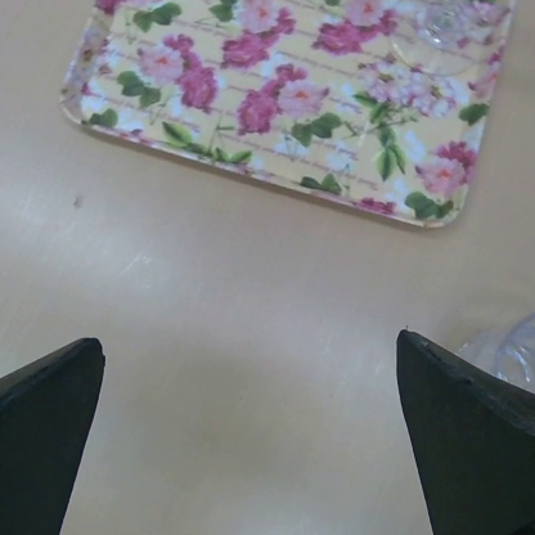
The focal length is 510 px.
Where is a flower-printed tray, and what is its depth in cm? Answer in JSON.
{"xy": [261, 73], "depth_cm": 37.6}
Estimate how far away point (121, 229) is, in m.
0.362
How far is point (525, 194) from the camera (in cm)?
36.7
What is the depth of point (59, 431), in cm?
11.8
